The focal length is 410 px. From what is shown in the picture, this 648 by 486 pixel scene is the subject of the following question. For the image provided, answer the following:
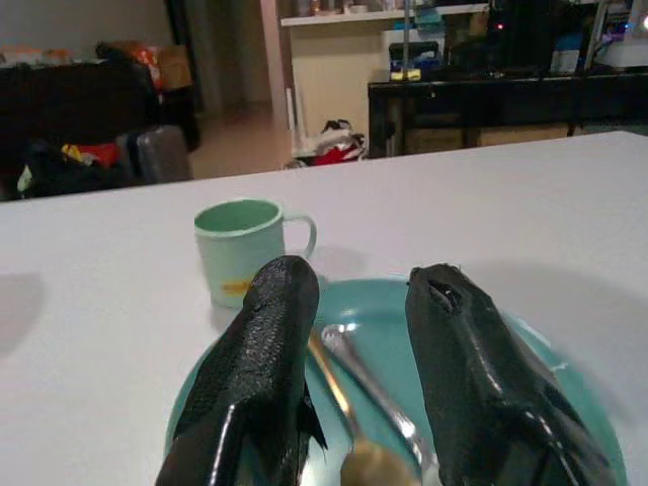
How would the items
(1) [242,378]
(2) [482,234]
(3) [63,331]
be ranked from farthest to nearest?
(2) [482,234] → (3) [63,331] → (1) [242,378]

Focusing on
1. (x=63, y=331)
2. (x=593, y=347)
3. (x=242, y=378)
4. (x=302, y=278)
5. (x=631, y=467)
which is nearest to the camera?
(x=242, y=378)

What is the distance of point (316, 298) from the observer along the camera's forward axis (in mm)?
98

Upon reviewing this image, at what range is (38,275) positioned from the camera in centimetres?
43.8

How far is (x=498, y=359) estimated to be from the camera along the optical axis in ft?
0.209

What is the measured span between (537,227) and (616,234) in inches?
3.03

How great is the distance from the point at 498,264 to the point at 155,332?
0.313 metres

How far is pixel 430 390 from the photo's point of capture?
0.078m

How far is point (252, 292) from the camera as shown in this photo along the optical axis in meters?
0.081

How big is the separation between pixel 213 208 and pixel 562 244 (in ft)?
1.148

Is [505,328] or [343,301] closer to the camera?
[505,328]

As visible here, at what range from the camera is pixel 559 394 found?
0.198 feet

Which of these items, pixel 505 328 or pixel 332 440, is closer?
pixel 505 328

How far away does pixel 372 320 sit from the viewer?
0.299 m

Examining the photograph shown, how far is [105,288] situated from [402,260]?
0.294 metres

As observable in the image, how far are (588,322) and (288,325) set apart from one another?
0.321 metres

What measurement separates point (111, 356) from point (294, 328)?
29.7cm

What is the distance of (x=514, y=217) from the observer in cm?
48.6

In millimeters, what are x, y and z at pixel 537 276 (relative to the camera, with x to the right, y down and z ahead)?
(190, 29, 372)

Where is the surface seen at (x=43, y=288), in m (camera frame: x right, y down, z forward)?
(-0.286, 0.043, 0.415)

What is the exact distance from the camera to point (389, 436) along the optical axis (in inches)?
8.81

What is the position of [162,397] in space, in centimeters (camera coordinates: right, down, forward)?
(-10.9, 10.1, 27.4)
